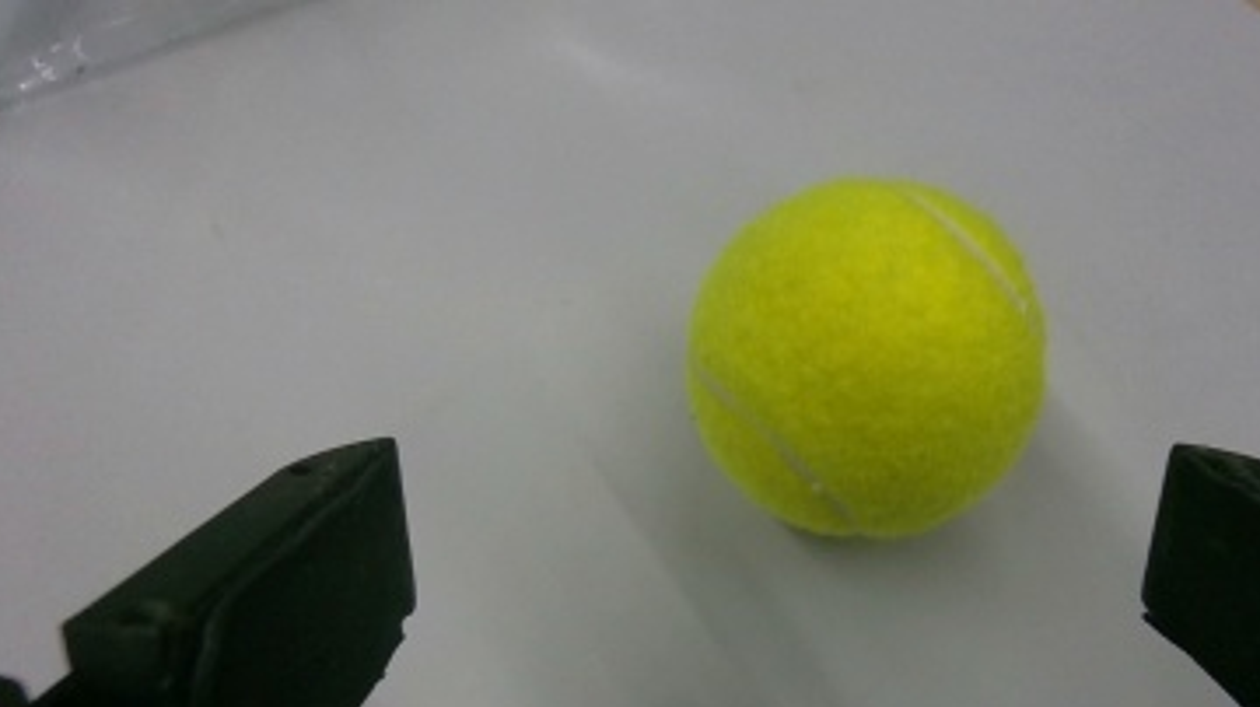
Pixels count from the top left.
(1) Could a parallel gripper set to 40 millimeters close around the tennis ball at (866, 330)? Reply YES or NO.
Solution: NO
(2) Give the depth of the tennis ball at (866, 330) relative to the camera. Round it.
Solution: 4 inches.
